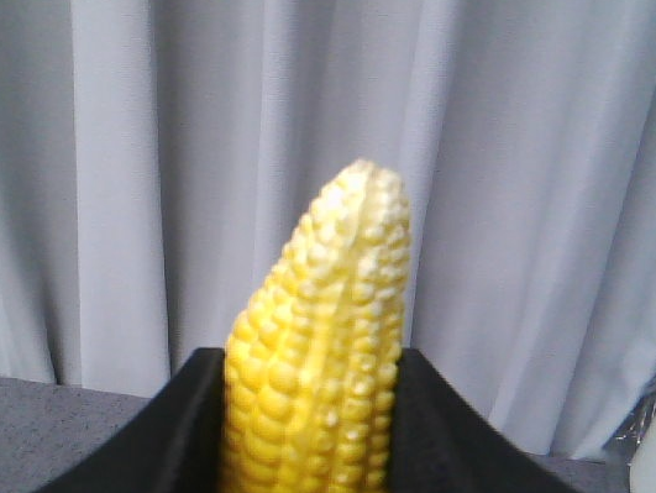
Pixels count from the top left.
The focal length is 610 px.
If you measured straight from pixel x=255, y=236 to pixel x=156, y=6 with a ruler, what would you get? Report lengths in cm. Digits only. 21
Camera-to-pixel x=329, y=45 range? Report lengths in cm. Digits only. 51
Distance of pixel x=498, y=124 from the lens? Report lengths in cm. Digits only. 53
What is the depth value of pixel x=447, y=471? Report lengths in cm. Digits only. 8
